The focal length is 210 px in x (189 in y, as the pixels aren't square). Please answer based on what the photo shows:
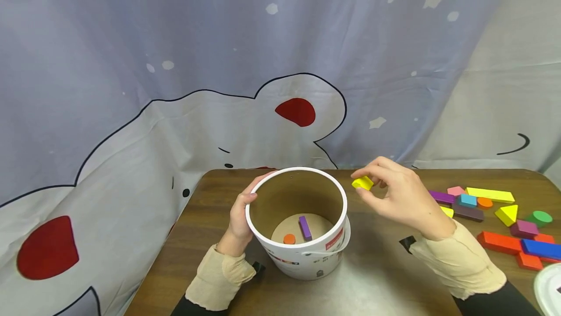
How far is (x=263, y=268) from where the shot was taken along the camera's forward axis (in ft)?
1.426

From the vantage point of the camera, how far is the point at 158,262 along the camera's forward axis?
0.556m

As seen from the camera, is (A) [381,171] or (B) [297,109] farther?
(B) [297,109]

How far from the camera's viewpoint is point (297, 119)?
558mm

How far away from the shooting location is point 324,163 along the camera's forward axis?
673 mm

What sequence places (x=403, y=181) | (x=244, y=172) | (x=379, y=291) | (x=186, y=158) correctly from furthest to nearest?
(x=244, y=172)
(x=186, y=158)
(x=379, y=291)
(x=403, y=181)

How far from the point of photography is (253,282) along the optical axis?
0.488m

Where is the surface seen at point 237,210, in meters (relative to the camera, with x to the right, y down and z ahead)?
(-0.079, 0.100, 0.376)

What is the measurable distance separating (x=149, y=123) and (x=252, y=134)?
0.261m

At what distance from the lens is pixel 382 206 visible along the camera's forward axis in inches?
12.96

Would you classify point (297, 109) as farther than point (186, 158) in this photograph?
No

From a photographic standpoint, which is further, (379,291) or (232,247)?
(379,291)

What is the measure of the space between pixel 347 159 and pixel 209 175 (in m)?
0.486

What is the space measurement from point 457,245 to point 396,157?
0.383 m

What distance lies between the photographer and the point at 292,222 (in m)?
0.555

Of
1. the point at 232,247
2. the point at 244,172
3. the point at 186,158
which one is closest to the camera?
the point at 232,247

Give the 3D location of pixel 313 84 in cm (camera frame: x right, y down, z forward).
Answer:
(6.8, -18.1, 47.0)

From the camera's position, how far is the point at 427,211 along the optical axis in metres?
0.304

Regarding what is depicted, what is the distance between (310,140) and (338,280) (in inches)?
14.90

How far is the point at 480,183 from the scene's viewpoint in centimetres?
57.3

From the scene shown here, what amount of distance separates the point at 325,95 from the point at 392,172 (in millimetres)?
250

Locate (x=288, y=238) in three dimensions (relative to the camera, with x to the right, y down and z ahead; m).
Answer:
(0.014, 0.209, 0.513)

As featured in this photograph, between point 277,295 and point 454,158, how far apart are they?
0.613m
